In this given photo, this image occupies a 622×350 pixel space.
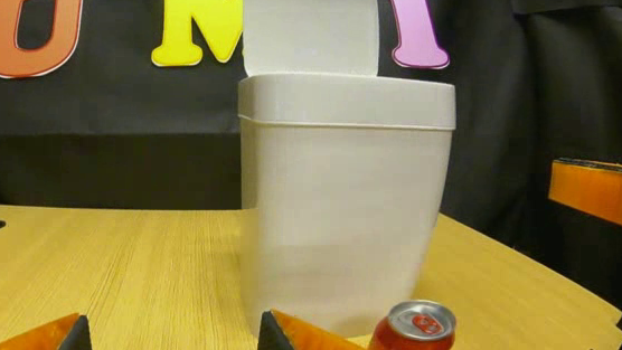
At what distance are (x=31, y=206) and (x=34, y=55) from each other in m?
0.370

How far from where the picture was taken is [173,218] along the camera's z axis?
0.606 metres

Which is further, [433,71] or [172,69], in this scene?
[433,71]

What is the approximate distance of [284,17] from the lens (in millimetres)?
406

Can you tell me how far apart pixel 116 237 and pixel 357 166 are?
1.356 feet

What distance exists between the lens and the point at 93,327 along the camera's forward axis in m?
0.272

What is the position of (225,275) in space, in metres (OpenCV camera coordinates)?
(-0.103, 0.147, 0.432)

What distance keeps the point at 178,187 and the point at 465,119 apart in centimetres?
71.3

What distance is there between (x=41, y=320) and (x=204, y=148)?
19.10 inches

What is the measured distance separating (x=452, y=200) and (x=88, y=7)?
0.993 metres

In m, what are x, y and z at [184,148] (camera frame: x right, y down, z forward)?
(-0.245, -0.060, 0.662)

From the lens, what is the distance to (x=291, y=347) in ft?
0.397

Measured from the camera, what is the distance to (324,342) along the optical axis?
12.6 cm

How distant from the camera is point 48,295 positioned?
297 mm

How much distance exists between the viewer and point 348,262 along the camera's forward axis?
0.297 m

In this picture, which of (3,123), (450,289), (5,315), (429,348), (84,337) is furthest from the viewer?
(3,123)

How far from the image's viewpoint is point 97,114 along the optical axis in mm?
593

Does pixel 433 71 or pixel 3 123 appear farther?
pixel 433 71

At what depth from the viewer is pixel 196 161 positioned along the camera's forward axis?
67.4cm

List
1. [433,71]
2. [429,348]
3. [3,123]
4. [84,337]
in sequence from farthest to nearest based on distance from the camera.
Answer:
[433,71] → [3,123] → [429,348] → [84,337]

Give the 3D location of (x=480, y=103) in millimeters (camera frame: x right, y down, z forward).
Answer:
(456, -196, 838)

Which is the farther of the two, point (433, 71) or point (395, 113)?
point (433, 71)

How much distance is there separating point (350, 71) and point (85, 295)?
451 mm
